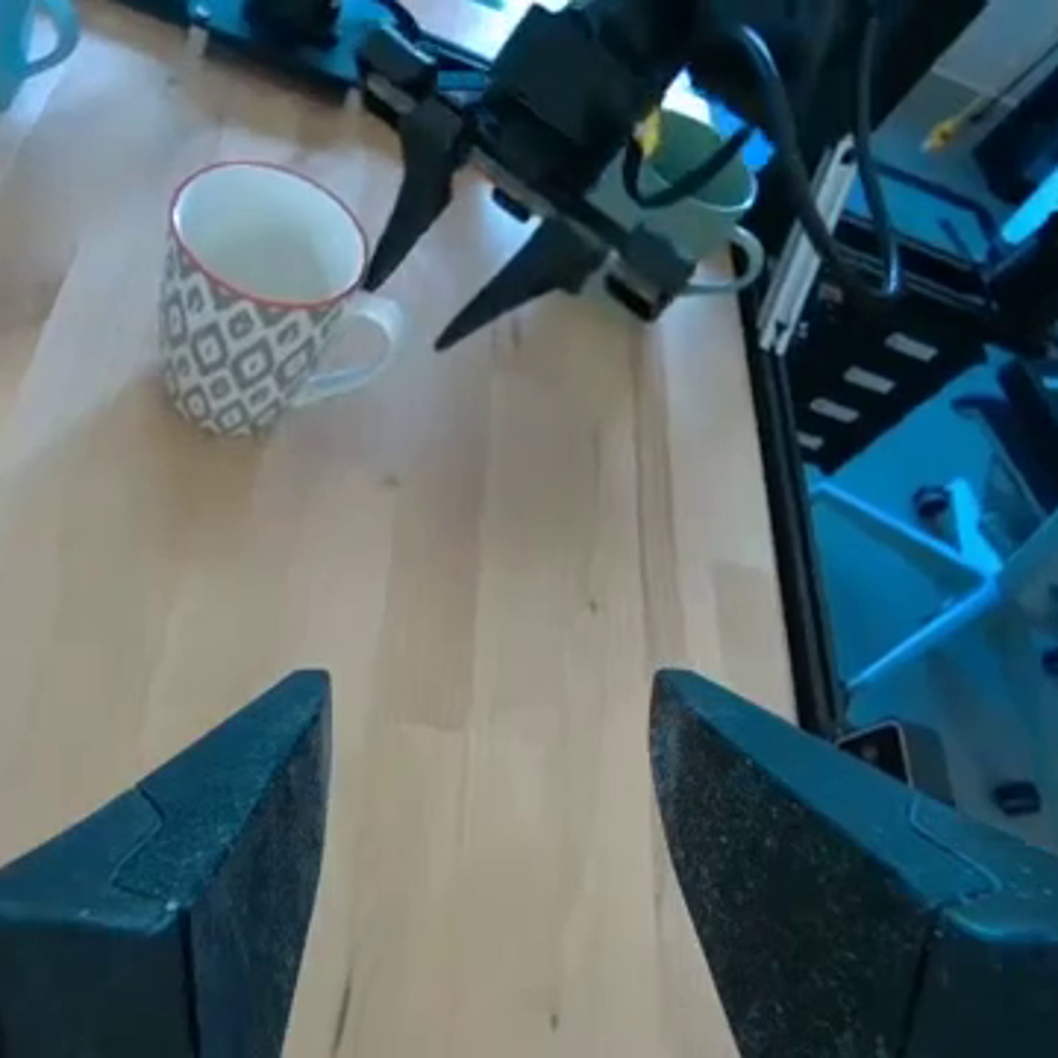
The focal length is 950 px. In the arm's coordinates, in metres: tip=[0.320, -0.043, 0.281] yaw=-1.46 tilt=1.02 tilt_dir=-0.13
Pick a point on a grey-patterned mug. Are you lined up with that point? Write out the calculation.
Grey-patterned mug: at (236, 292)
Spot straight below the gripper: (135, 1046)
Offset right in the picture ≈ -0.017 m (measured parallel to the ground, though from here the point appears right of the landing spot)
Offset up in the picture ≈ 0.254 m
Picture right, in the arm's axes = (cos(yaw), sin(yaw)) = (cos(-1.46), sin(-1.46)) = (0.111, -0.994)
Picture up, in the arm's axes = (-sin(yaw), cos(yaw)) = (0.994, 0.111)
Move = offset right × picture right + offset up × picture up = -0.017 × (0.111, -0.994) + 0.254 × (0.994, 0.111) = (0.251, 0.045) m
Goal = tip + move = (0.320, -0.043) + (0.251, 0.045) = (0.571, 0.002) m
Distance to move = √(0.251² + 0.045²) = 0.255 m
Lined up (within 0.02 m)? 0.255 ≥ 0.02, so no
